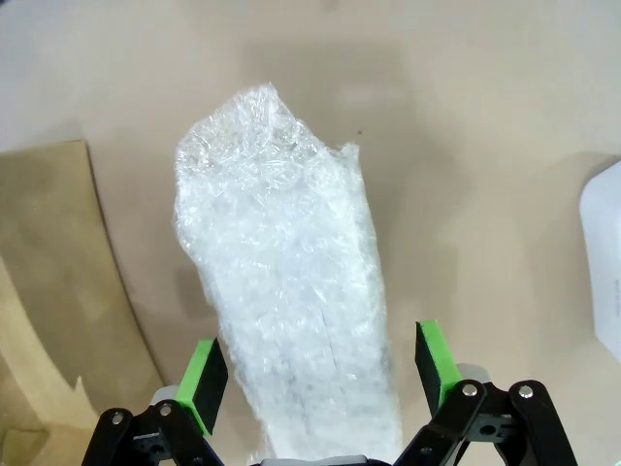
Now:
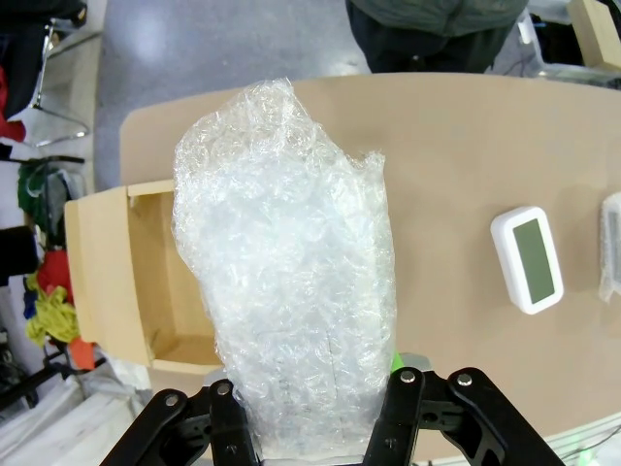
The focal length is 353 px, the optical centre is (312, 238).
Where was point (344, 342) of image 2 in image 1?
moved
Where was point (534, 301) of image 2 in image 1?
out of view
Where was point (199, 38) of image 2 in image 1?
out of view
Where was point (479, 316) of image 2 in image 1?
[542, 371]
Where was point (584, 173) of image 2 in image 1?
out of view
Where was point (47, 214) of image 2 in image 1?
out of view
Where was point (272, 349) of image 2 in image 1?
moved
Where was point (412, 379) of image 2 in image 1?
on the gripper
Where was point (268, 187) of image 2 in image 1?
moved
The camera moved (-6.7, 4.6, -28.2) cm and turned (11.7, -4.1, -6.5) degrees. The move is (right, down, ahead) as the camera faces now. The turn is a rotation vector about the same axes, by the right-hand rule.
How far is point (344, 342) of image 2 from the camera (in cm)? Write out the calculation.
Same point in image 1: it moved, so can't triangulate
Depth: about 9.7 cm
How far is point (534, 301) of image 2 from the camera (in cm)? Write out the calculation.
Same point in image 1: out of view, so can't triangulate
Depth: about 39.8 cm
